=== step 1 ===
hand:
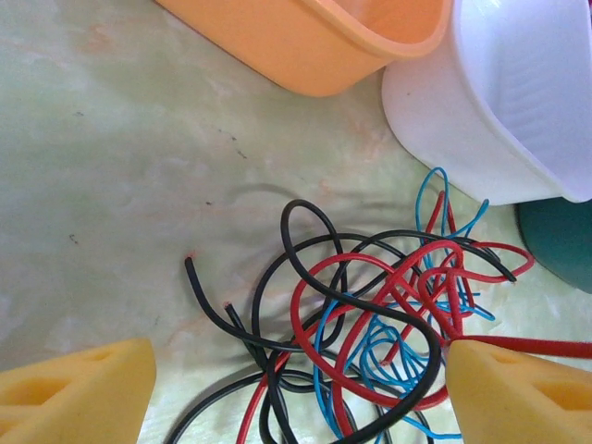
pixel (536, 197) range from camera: 235 millimetres.
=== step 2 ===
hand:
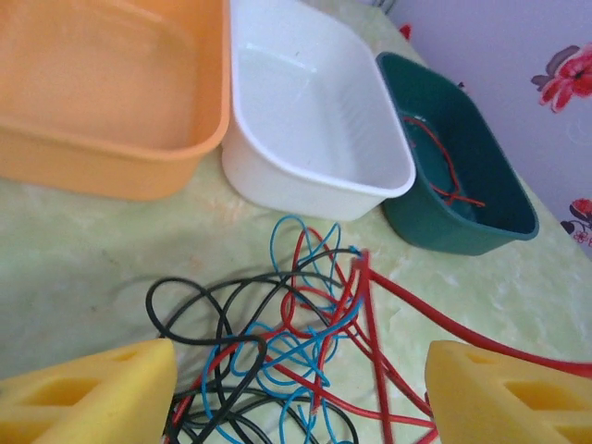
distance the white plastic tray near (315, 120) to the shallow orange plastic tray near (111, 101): 198 millimetres.
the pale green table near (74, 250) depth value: 213 millimetres.
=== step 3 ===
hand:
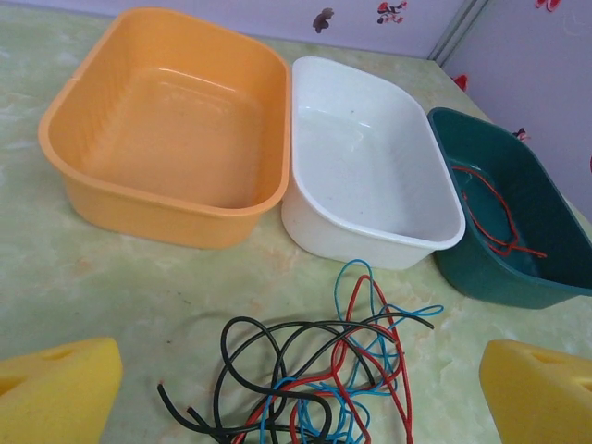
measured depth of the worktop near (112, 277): 247 millimetres.
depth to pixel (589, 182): 597 millimetres.
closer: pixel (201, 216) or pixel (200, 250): Pixel (201, 216).
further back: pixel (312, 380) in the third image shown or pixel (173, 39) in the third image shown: Pixel (173, 39) in the third image shown.
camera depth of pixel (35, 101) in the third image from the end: 130 millimetres.
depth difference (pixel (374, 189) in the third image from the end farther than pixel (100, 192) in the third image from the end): 80 millimetres.
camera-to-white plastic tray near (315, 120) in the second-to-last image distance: 390 millimetres.
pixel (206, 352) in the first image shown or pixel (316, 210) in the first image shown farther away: Pixel (316, 210) in the first image shown.
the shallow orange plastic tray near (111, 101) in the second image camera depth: 277 millimetres.
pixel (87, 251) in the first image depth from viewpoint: 130 millimetres.
